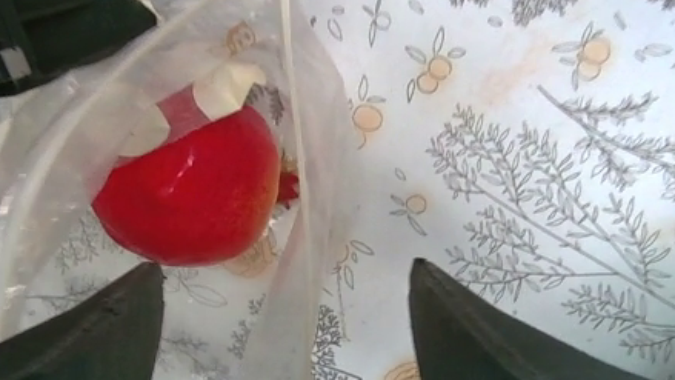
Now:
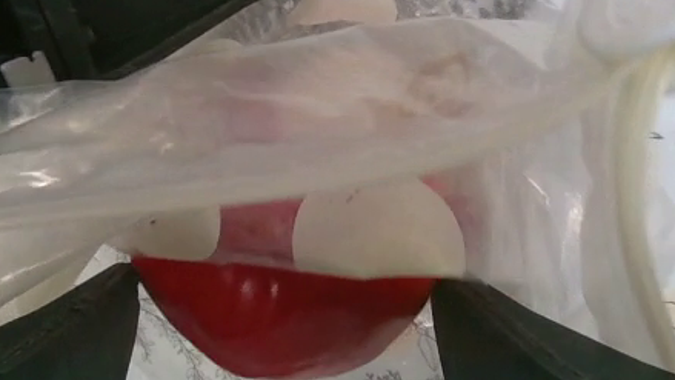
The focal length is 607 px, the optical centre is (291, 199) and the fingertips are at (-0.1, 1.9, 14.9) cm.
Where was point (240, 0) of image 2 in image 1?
[116, 46]
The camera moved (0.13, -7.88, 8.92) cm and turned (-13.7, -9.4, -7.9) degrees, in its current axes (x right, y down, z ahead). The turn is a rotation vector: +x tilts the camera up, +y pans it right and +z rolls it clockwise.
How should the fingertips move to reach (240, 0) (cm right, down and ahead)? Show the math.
Match in image 1: (116, 46)
Lens distortion: small
Without the rotation = (116, 46) rotated by (13.7, 9.4, 7.9) degrees = (243, -132)
Shift in y = -132 - 0 = -132 px
Pixels from centre = -132 - 199 = -331 px
Depth = (focal length * move down - pixels from centre * move ahead) / shift = (607 * (-7.88) - (-331) * 8.92) / (-132) = (-4783.16 - (-2952.52)) / (-132) = -1830.64 / (-132) = 13.9 cm
Right of the camera = (x - centre x) * depth / focal length = (240 - 291) * 13.9 / 607 = -1.2 cm
Down from the camera = (y - centre y) * depth / focal length = (0 - 199) * 13.9 / 607 = -4.6 cm
Offset = (right, down, depth) - fingertips = (-1.2, -4.6, 13.9) - (-0.1, 1.9, 14.9) = (-1.1, -6.5, -1.0) cm
Between the fingers? no
